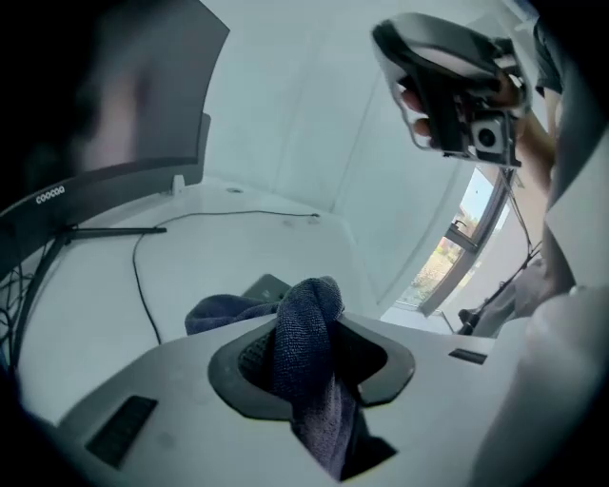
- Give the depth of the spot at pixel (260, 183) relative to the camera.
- I'd say 62.4 centimeters.
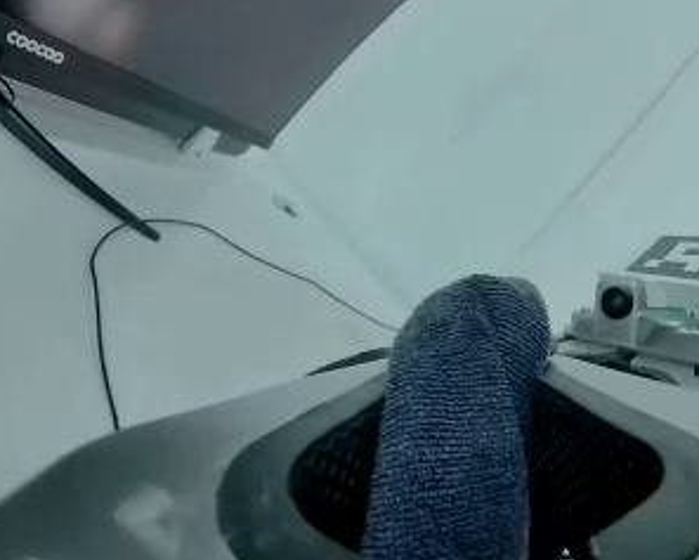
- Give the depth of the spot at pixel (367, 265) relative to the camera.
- I'd say 81.0 centimeters.
